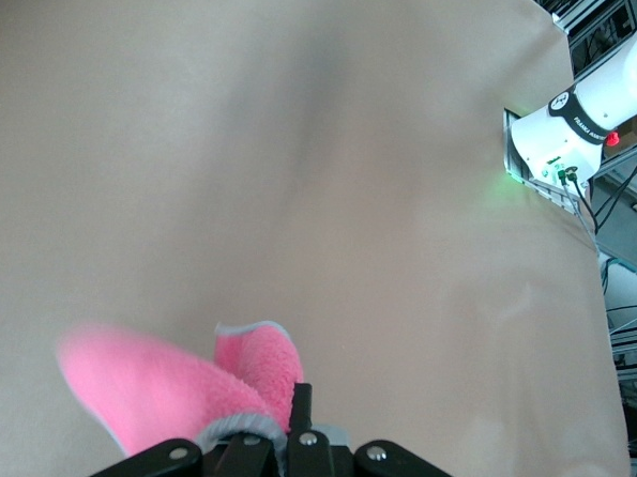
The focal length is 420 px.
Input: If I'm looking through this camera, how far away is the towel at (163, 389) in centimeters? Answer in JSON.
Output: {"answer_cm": 15.2}
